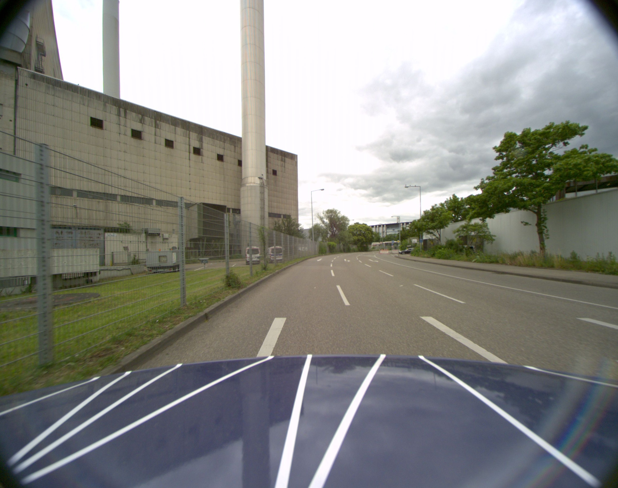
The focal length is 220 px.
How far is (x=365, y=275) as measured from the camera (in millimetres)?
12794

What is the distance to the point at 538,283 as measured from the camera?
9877mm

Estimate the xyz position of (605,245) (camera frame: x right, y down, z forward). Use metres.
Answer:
(17.32, -0.06, 12.72)

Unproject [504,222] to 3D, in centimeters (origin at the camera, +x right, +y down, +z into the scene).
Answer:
(1834, -221, 2050)

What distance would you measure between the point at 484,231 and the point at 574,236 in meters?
7.71

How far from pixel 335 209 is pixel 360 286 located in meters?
65.0

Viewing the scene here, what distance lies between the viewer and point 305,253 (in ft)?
96.1

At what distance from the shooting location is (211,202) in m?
47.9

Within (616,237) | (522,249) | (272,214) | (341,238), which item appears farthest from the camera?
(341,238)

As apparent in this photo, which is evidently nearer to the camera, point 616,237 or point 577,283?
point 577,283

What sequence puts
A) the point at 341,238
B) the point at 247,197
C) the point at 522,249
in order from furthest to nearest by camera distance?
the point at 341,238, the point at 247,197, the point at 522,249

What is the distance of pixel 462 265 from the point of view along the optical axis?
57.7 feet

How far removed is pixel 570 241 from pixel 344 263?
52.7 ft

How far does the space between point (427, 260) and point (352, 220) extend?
52.0 m

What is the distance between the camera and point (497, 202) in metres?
14.7

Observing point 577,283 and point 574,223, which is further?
point 574,223

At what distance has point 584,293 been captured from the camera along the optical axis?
746 cm

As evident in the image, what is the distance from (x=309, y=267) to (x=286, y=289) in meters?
8.66

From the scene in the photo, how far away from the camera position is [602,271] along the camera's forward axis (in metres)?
10.5

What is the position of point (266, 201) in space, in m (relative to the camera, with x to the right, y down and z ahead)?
(-9.72, -9.86, 47.89)

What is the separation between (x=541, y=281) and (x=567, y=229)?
28.2 feet

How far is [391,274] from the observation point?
13.1m
